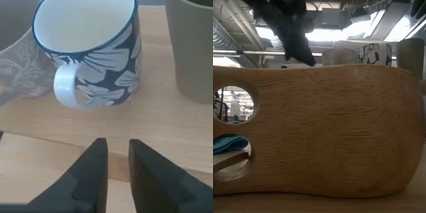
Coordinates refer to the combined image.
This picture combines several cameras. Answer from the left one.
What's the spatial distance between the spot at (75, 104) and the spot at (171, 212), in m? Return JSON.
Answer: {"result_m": 0.147}
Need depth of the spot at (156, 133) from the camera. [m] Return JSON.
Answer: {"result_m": 0.248}
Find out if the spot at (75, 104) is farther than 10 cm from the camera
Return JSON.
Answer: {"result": true}
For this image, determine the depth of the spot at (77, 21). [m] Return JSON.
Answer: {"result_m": 0.228}
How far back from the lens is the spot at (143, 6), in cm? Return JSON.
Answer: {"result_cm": 32.4}
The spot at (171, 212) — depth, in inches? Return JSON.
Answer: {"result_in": 2.5}
